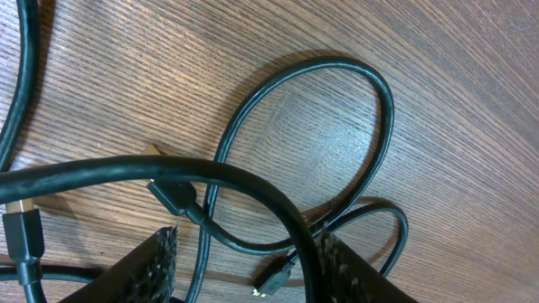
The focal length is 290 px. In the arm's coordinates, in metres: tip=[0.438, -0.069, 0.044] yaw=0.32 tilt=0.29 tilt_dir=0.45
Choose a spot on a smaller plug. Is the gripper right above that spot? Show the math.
Smaller plug: at (272, 279)
Spot straight below the gripper: (218, 169)
Offset right in the picture ≈ 0.032 m
Offset up in the picture ≈ -0.087 m
Picture right, in the arm's axes = (cos(yaw), sin(yaw)) = (cos(0.32), sin(0.32)) = (0.949, 0.315)
Picture up, in the arm's axes = (-sin(yaw), cos(yaw)) = (-0.315, 0.949)
Move = offset right * picture right + offset up * picture up = 0.032 * (0.949, 0.315) + (-0.087) * (-0.315, 0.949) = (0.058, -0.072) m
Target = tip + move = (0.438, -0.069) + (0.058, -0.072) = (0.496, -0.141) m
Length of the move = sqrt(0.058^2 + (-0.072)^2) = 0.092 m
Lined up (within 0.02 m)? 0.092 >= 0.02, so no
